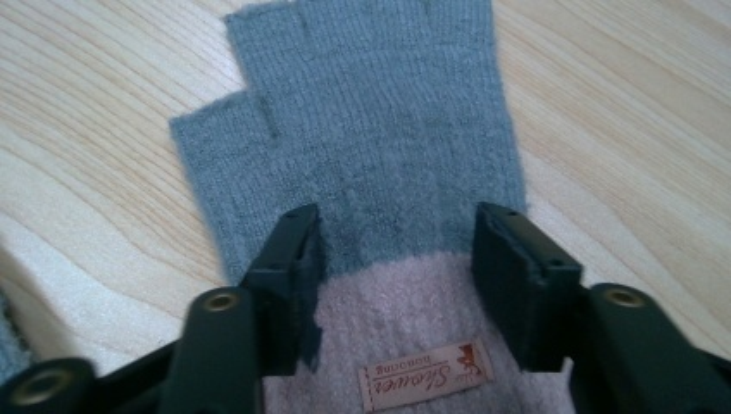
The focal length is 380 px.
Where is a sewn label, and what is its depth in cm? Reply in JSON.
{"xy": [426, 376], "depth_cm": 8.6}
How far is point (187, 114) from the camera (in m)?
0.124
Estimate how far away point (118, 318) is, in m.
0.105
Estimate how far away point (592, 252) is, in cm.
12.2
